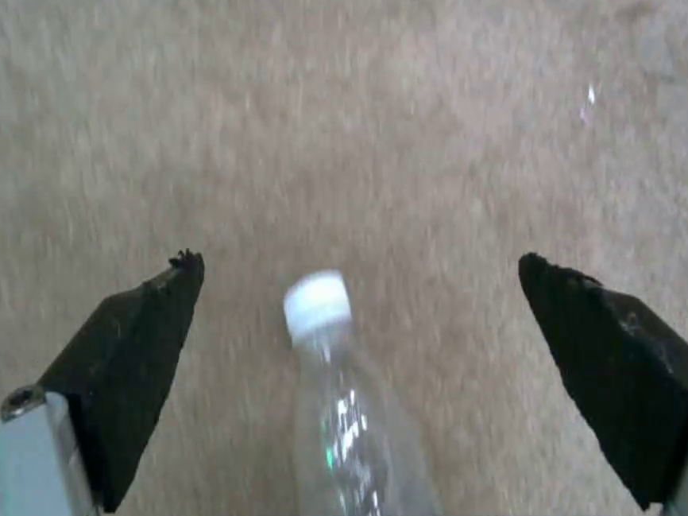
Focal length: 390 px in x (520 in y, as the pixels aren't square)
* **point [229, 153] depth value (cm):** 21.2
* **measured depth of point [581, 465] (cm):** 23.4
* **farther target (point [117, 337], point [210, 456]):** point [210, 456]
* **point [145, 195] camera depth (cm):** 19.1
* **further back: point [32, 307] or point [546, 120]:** point [546, 120]
